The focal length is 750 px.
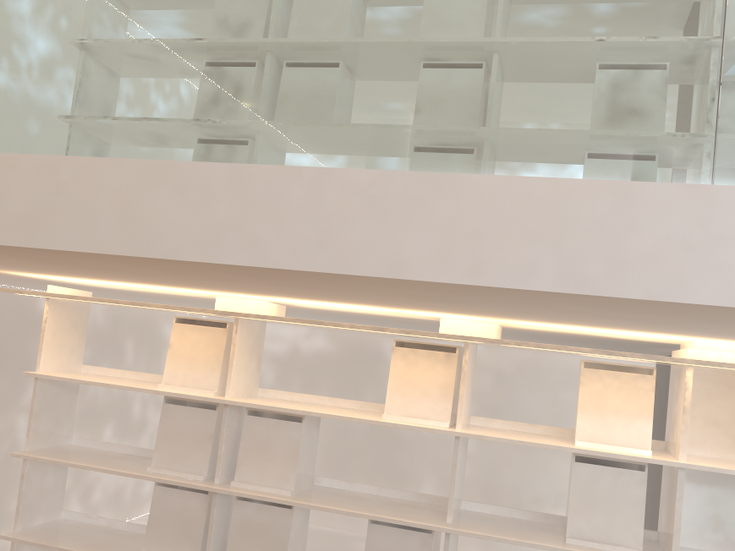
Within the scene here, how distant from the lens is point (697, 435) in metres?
2.72

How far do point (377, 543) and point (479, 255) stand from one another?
5.32 ft

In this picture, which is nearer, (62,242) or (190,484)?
(62,242)

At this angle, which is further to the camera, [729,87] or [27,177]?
[27,177]

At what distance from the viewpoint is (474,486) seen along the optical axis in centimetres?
661

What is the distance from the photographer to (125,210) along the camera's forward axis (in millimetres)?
1685

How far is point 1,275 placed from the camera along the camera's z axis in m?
3.42

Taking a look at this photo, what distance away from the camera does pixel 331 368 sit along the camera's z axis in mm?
7059

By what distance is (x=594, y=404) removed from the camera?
2.60 metres

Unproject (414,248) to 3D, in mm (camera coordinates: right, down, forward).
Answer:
(93, -55, 1514)

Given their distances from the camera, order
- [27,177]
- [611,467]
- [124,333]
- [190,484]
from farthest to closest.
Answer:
[124,333] → [190,484] → [611,467] → [27,177]

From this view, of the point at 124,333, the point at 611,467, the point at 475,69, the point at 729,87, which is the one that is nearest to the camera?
the point at 729,87

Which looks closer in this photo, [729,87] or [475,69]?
[729,87]

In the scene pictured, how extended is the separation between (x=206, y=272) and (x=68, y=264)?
55 centimetres

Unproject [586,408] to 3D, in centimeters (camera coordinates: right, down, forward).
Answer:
(76, 46, 260)

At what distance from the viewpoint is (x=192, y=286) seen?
100 inches

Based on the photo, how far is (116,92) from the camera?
1858 mm

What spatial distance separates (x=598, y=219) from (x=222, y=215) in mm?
776

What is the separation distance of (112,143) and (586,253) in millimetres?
1158

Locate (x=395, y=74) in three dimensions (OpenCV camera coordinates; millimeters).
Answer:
(62, -448, 1685)

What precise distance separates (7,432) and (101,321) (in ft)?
3.83

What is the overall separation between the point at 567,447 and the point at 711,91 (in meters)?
1.35

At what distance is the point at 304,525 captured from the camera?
2.96m
